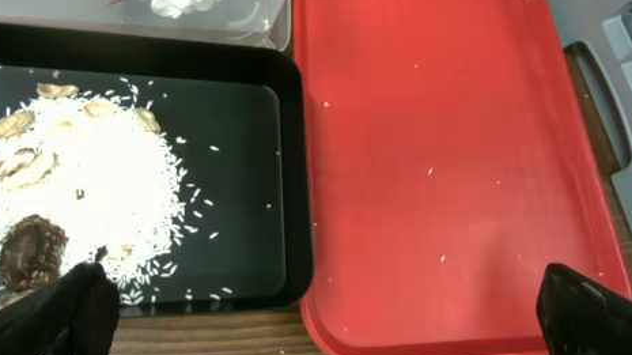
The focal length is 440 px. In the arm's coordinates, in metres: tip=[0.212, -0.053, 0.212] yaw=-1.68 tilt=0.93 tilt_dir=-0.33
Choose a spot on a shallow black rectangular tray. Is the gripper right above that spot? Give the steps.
Shallow black rectangular tray: at (233, 104)
Where the gripper would land: (229, 319)
Error right in the picture: about -0.014 m
Error up in the picture: about 0.158 m
Picture right, in the arm's axes = (cos(yaw), sin(yaw)) = (cos(-1.68), sin(-1.68)) = (-0.109, -0.994)
Picture up, in the arm's axes = (-sin(yaw), cos(yaw)) = (0.994, -0.109)
Move = error right * picture right + error up * picture up = -0.014 * (-0.109, -0.994) + 0.158 * (0.994, -0.109) = (0.159, -0.003) m
Target = tip + move = (0.212, -0.053) + (0.159, -0.003) = (0.371, -0.056) m
Distance to move = sqrt(0.159^2 + (-0.003)^2) = 0.159 m
Lined up (within 0.02 m)? 0.159 >= 0.02, so no
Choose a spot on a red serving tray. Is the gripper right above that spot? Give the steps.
Red serving tray: at (458, 201)
Where the gripper would land: (229, 319)
Error right in the picture: about 0.184 m
Error up in the picture: about 0.097 m
Picture right, in the arm's axes = (cos(yaw), sin(yaw)) = (cos(-1.68), sin(-1.68)) = (-0.109, -0.994)
Picture up, in the arm's axes = (-sin(yaw), cos(yaw)) = (0.994, -0.109)
Move = error right * picture right + error up * picture up = 0.184 * (-0.109, -0.994) + 0.097 * (0.994, -0.109) = (0.076, -0.193) m
Target = tip + move = (0.212, -0.053) + (0.076, -0.193) = (0.288, -0.246) m
Distance to move = sqrt(0.076^2 + (-0.193)^2) = 0.207 m
Lined up (within 0.02 m)? 0.207 >= 0.02, so no
